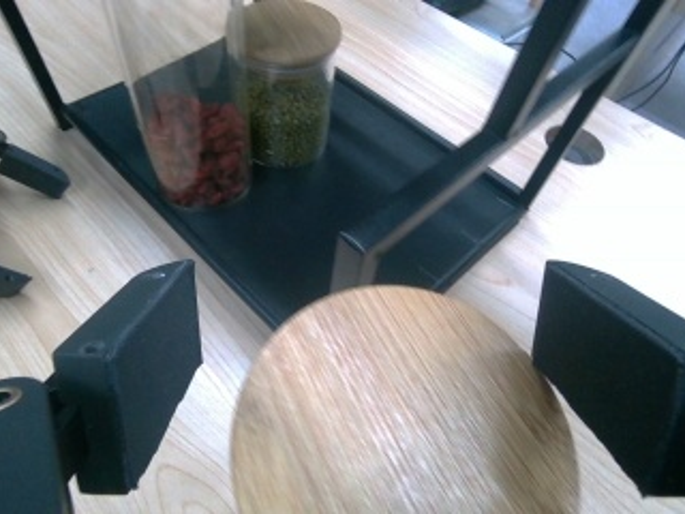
Input: Along the optical axis, what's the offset from the round wooden lid @ (405,407) to the spot at (39,290) (inches)? Tell me briefly.
Output: About 6.9 inches.
Input: nearer the camera? the spot at (24,480) or the spot at (516,61)
Answer in a sentence.
Output: It looks like the spot at (24,480) is nearer.
Input: what depth is the spot at (604,380) at
(in inches) Tell me briefly.
Output: Around 3.1 inches.
